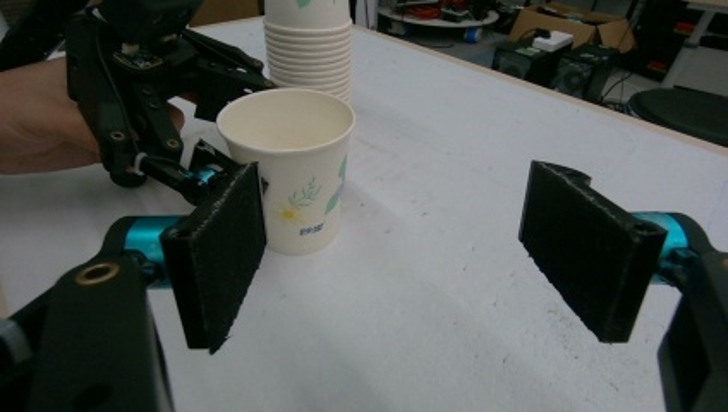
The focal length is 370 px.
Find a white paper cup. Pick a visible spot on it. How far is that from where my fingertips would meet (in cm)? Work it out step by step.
Where the fingertips would meet: at (393, 227), depth ≈ 11.2 cm
White paper cup: at (284, 126), depth ≈ 22.9 cm
Forward = object depth - fingertip depth = 22.9 - 11.2 = 11.7 cm
Right of the fingertips ≈ -5.8 cm
Down from the fingertips ≈ -5.5 cm
Distance = √(forward² + right² + down²) = √(11.7² + (-5.8)² + (-5.5)²) = 14.2 cm
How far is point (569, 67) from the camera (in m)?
1.561
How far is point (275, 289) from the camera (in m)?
0.210
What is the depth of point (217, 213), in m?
0.081
